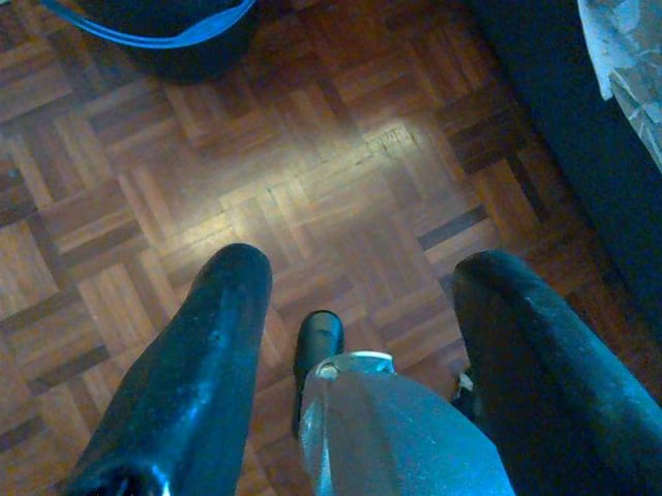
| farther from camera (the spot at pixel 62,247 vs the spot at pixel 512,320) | The spot at pixel 62,247 |
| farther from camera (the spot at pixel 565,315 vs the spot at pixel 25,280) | The spot at pixel 25,280 |
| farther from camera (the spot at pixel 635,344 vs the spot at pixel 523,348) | The spot at pixel 635,344 |
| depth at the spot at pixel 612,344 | 67.6 cm |
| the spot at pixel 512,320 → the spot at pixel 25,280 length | 76.0 cm |
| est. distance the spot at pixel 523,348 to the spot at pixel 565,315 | 0.9 cm |
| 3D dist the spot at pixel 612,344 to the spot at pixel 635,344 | 3.9 cm |
